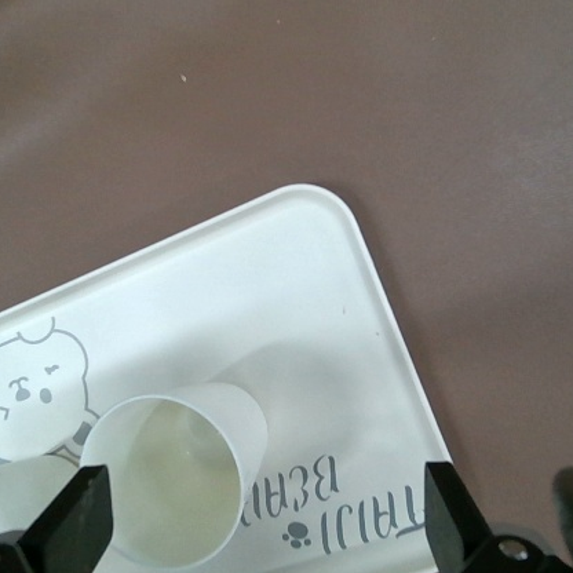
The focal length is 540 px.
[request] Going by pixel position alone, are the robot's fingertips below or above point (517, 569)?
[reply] above
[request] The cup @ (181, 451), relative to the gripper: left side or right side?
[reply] left
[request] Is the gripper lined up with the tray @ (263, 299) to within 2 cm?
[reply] no
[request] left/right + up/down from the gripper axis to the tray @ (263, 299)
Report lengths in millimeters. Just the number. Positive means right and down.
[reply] (-10, -30)
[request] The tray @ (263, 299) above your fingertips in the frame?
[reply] yes
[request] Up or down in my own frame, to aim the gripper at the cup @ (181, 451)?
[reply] down
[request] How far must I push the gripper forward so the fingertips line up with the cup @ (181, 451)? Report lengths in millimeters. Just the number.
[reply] 134
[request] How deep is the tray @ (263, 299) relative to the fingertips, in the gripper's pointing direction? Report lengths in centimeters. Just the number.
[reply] 14.7
